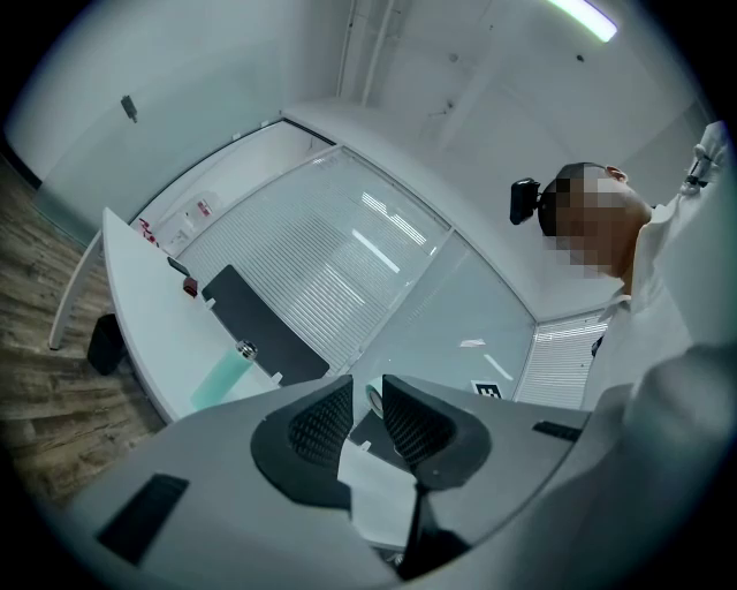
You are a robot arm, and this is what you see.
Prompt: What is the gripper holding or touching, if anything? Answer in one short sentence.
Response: It doesn't appear to be holding anything.

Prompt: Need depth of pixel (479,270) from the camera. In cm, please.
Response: 127.7

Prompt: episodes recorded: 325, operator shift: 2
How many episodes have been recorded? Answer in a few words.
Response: 325 episodes

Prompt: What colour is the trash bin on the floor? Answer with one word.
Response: Black

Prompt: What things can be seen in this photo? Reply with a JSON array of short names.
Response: ["gripper", "bottle", "table", "person", "glass partition", "window blinds", "ceiling light", "trash bin", "wood-look floor"]

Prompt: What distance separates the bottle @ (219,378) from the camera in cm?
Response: 30.6

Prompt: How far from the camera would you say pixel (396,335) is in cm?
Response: 98.3

